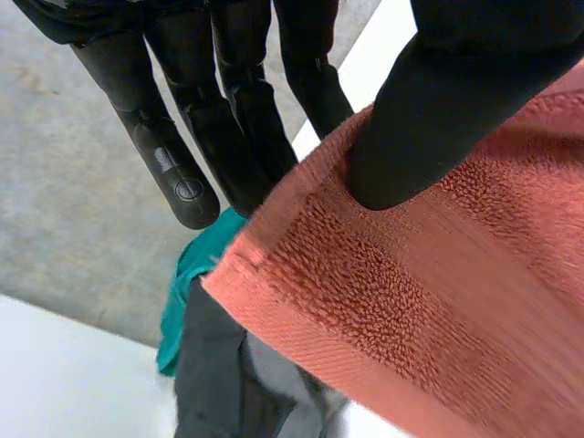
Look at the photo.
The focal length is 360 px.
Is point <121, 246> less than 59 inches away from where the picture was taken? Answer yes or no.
yes

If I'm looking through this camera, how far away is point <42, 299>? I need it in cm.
about 60.5 centimetres

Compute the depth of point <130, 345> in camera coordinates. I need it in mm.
about 659 millimetres

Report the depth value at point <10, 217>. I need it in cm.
about 56.1 centimetres

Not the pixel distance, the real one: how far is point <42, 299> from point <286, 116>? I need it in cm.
about 55.0 centimetres

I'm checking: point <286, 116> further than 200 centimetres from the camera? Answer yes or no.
no

